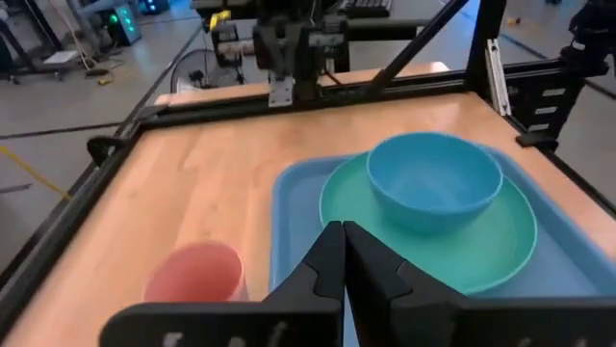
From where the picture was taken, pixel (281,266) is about 36.6 cm away.
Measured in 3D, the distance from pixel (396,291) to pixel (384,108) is 61.3 cm.
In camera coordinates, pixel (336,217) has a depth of 41.5 cm.
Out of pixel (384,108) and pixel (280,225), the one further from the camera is pixel (384,108).
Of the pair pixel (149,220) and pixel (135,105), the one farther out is pixel (135,105).
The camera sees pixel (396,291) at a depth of 6.0 cm.
